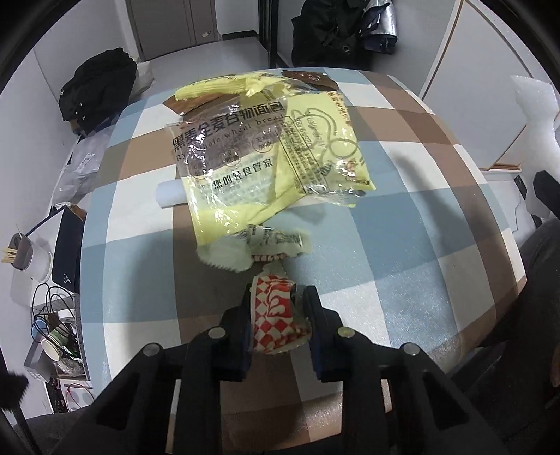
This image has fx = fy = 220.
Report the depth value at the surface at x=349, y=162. 12.9 centimeters
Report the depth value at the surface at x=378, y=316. 11.6 centimeters
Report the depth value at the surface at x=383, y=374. 5.9 centimeters
